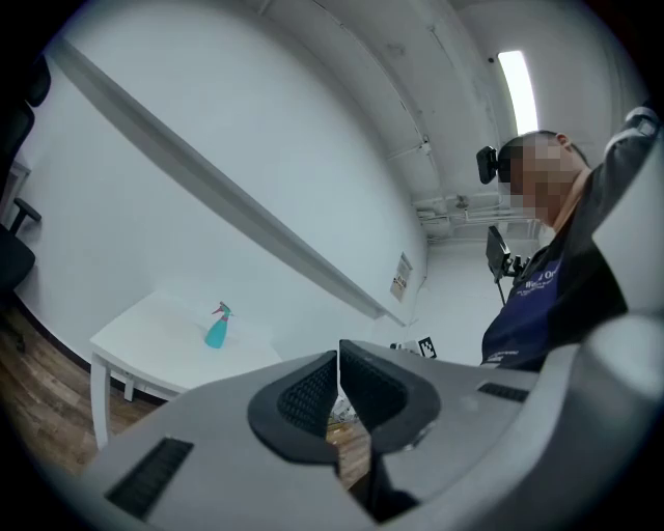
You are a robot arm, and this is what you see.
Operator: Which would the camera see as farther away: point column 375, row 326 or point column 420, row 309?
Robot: Point column 420, row 309.
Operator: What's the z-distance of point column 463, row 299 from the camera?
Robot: 6.2ft.
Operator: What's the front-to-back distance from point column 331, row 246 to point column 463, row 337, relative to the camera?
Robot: 1.5ft.
